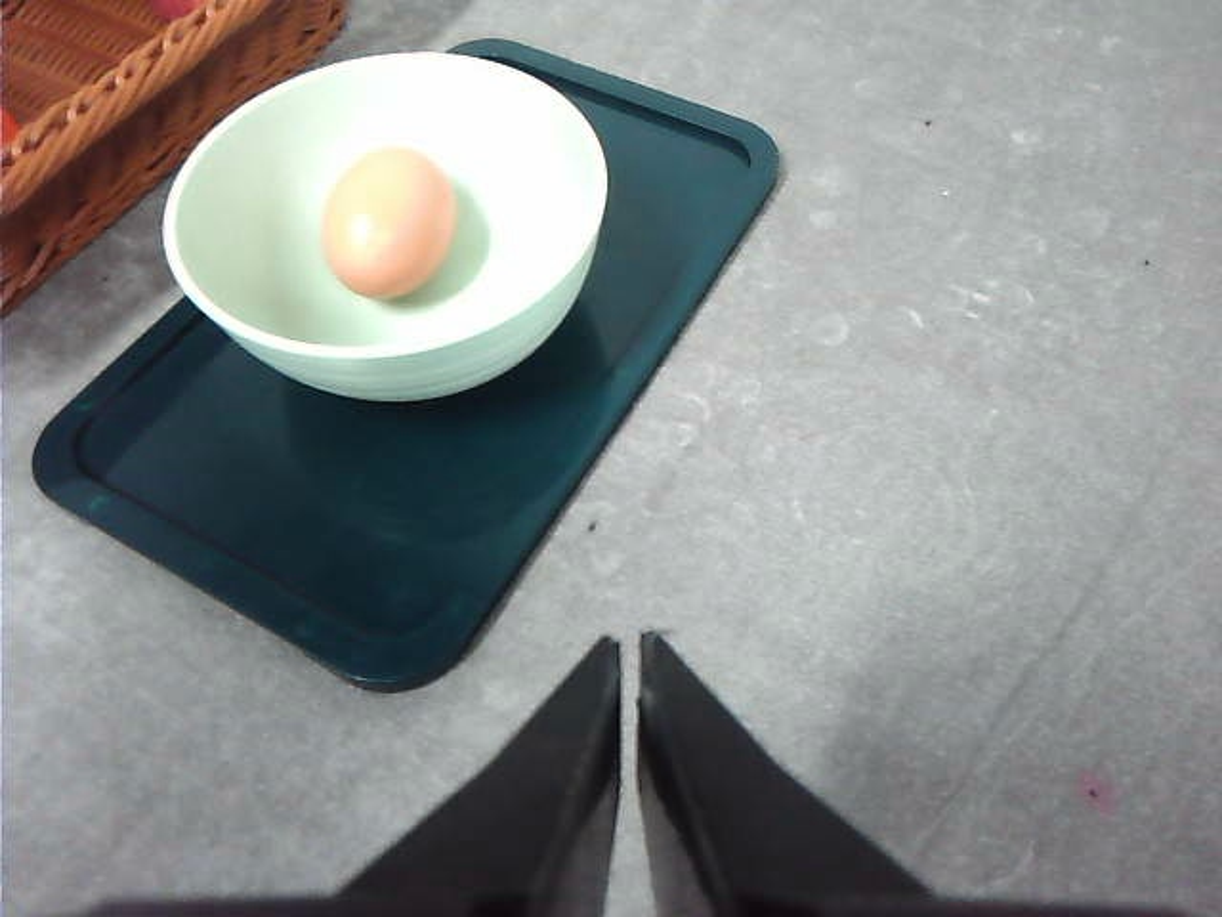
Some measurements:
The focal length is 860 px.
The basket at pixel (111, 86), compared to the tray at pixel (367, 530), appears on the left side in the image.
In this photo, the way the bowl at pixel (520, 153) must go, left or right, to reach the basket at pixel (111, 86) is left.
The vertical direction in the picture that takes the tray at pixel (367, 530) to the bowl at pixel (520, 153) is up.
